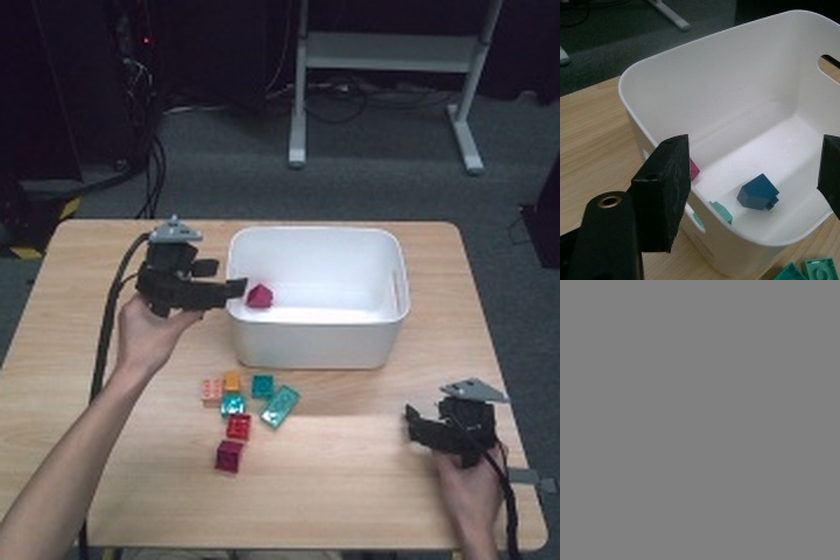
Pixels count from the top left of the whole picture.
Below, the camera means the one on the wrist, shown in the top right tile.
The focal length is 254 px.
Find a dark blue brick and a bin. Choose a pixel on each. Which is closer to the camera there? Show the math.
Dark blue brick: pixel (760, 192), depth ≈ 27.1 cm
Bin: pixel (775, 70), depth ≈ 35.4 cm
Comparison: 27.1 < 35.4
Closer: dark blue brick
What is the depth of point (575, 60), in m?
1.34
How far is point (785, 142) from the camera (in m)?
0.36
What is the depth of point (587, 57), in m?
1.36
